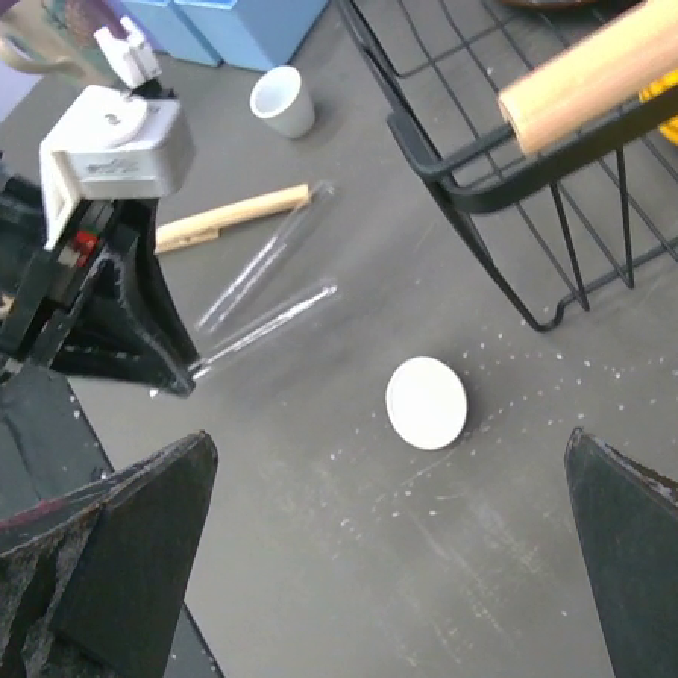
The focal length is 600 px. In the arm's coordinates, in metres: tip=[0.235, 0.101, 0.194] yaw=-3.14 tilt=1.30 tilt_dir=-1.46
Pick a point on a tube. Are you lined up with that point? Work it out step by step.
Tube: at (302, 220)
Where the gripper would land, going straight down: (525, 539)
Error right in the picture ≈ -0.149 m
Error up in the picture ≈ 0.239 m
Picture right, in the arm's axes = (cos(yaw), sin(yaw)) = (cos(-3.14), sin(-3.14)) = (-1.000, -0.002)
Picture up, in the arm's axes = (-sin(yaw), cos(yaw)) = (0.002, -1.000)
Move = error right × picture right + error up × picture up = -0.149 × (-1.000, -0.002) + 0.239 × (0.002, -1.000) = (0.149, -0.239) m
Target = tip + move = (0.235, 0.101) + (0.149, -0.239) = (0.384, -0.138) m
Distance to move = √(0.149² + (-0.239)²) = 0.282 m
Lined up (within 0.02 m)? 0.282 ≥ 0.02, so no
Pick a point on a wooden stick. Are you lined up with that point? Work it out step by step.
Wooden stick: at (663, 34)
Where the gripper would land, going straight down: (525, 539)
Error right in the picture ≈ 0.079 m
Error up in the picture ≈ 0.094 m
Picture right, in the arm's axes = (cos(yaw), sin(yaw)) = (cos(-3.14), sin(-3.14)) = (-1.000, -0.002)
Picture up, in the arm's axes = (-sin(yaw), cos(yaw)) = (0.002, -1.000)
Move = error right × picture right + error up × picture up = 0.079 × (-1.000, -0.002) + 0.094 × (0.002, -1.000) = (-0.079, -0.094) m
Target = tip + move = (0.235, 0.101) + (-0.079, -0.094) = (0.156, 0.007) m
Distance to move = √((-0.079)² + (-0.094)²) = 0.123 m
Lined up (within 0.02 m)? 0.123 ≥ 0.02, so no
